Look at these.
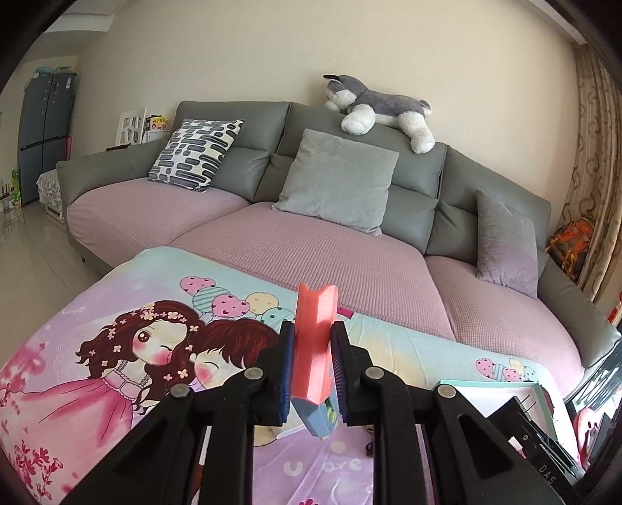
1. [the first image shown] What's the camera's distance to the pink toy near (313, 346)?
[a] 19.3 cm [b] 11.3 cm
[b] 11.3 cm
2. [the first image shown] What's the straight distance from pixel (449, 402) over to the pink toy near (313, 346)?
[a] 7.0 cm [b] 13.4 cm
[a] 7.0 cm
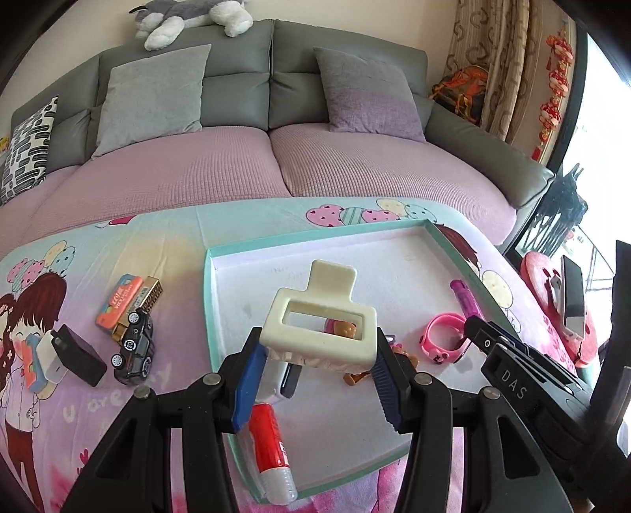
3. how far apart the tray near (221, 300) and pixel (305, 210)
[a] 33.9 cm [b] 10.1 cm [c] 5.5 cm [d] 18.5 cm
[d] 18.5 cm
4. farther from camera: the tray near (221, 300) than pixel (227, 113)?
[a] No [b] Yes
[a] No
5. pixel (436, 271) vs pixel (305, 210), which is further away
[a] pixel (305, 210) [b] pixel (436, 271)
[a] pixel (305, 210)
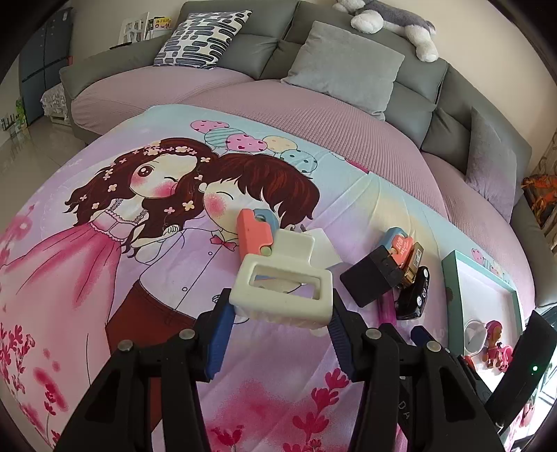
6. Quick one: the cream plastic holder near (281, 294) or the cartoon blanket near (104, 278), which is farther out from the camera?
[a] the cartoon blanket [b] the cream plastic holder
[a] the cartoon blanket
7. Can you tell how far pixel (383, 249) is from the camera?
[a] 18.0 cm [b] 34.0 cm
[a] 18.0 cm
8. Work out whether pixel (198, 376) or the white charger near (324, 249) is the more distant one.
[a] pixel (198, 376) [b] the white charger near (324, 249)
[b] the white charger near (324, 249)
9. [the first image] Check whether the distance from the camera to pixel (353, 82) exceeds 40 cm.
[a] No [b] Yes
[b] Yes
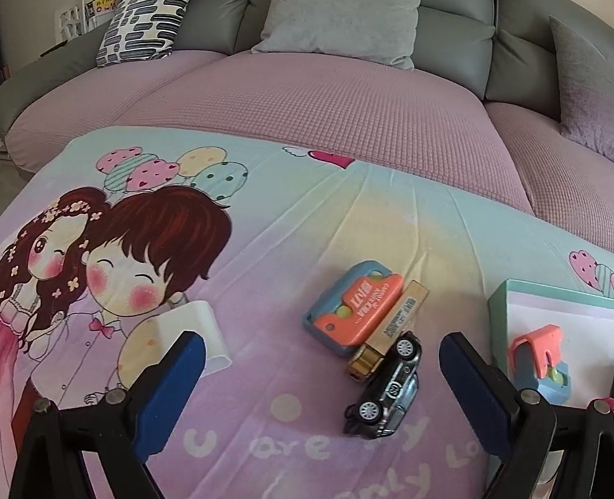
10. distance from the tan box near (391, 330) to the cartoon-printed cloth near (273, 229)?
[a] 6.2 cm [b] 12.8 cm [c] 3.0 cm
[b] 12.8 cm
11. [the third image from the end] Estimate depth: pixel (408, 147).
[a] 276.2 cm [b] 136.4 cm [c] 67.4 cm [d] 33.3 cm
[c] 67.4 cm
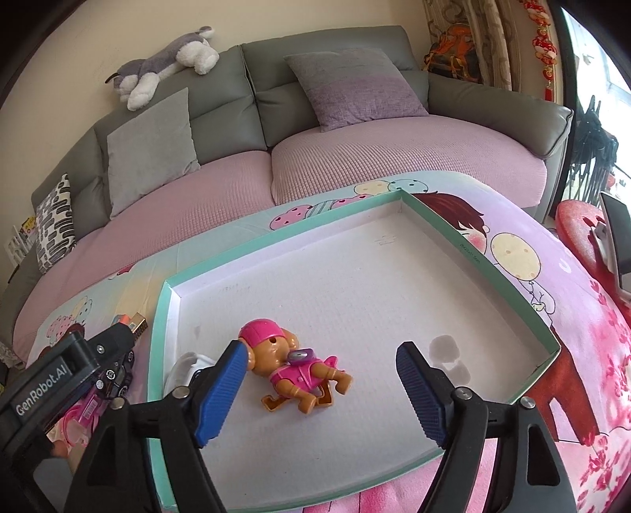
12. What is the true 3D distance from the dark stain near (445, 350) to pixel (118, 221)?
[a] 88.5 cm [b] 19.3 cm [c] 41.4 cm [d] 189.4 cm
[a] 88.5 cm
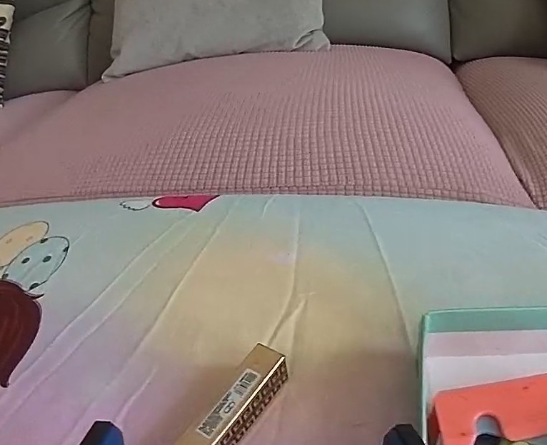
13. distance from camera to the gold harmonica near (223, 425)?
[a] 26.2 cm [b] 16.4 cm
[b] 16.4 cm
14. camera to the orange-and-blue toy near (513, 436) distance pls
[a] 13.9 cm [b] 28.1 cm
[a] 13.9 cm
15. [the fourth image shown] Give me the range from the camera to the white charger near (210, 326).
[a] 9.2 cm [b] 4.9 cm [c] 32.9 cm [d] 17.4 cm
[d] 17.4 cm
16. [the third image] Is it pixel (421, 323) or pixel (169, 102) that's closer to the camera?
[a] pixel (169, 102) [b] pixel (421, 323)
[b] pixel (421, 323)
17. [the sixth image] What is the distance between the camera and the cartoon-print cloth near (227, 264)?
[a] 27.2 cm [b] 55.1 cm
[a] 27.2 cm
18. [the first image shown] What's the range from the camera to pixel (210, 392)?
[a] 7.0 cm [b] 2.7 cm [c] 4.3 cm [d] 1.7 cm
[a] 7.0 cm
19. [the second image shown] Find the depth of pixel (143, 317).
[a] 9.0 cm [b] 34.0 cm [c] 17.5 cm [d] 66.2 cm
[c] 17.5 cm
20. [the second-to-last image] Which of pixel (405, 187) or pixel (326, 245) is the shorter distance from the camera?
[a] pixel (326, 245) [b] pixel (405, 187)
[a] pixel (326, 245)
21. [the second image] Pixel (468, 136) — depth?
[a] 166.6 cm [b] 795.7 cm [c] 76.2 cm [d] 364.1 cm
[c] 76.2 cm
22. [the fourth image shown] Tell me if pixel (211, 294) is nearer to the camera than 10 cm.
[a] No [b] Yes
[a] No
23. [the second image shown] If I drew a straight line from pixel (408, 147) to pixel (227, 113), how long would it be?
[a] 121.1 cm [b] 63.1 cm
[b] 63.1 cm
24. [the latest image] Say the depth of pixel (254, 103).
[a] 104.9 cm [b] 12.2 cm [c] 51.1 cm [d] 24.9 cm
[c] 51.1 cm
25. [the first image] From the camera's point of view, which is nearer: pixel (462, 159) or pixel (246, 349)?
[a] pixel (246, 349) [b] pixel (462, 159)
[a] pixel (246, 349)
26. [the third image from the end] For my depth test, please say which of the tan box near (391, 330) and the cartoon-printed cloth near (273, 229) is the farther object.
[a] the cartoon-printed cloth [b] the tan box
[a] the cartoon-printed cloth
